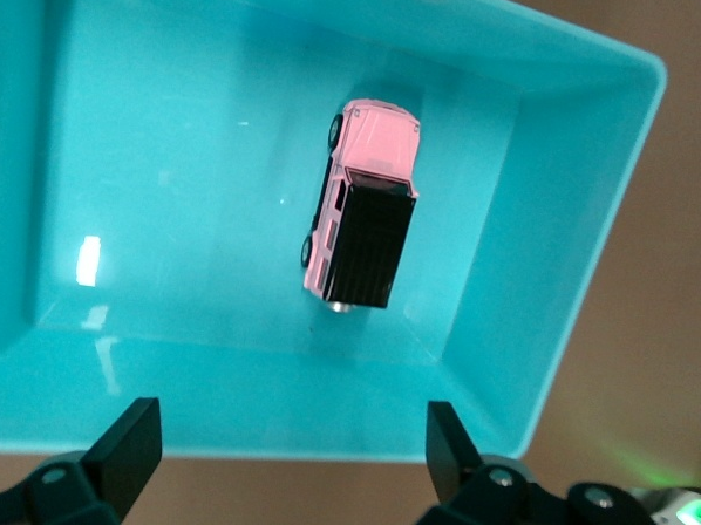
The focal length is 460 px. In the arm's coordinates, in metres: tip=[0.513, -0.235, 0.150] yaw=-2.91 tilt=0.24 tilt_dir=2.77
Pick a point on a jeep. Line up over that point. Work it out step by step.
Jeep: at (363, 215)
Going straight down, the gripper lands at: (265, 277)
Offset right in the picture ~ 0.057 m
Offset up in the picture ~ 0.049 m
Picture right, in the arm's axes = (cos(yaw), sin(yaw)) = (cos(-2.91), sin(-2.91)) = (-0.973, -0.230)
Picture up, in the arm's axes = (-sin(yaw), cos(yaw)) = (0.230, -0.973)
Move = offset right * picture right + offset up * picture up = 0.057 * (-0.973, -0.230) + 0.049 * (0.230, -0.973) = (-0.044, -0.061) m
Target = tip + move = (0.513, -0.235) + (-0.044, -0.061) = (0.469, -0.296) m
Length of the move = sqrt((-0.044)**2 + (-0.061)**2) = 0.075 m
Lined up already (within 0.02 m)? 0.075 >= 0.02, so no
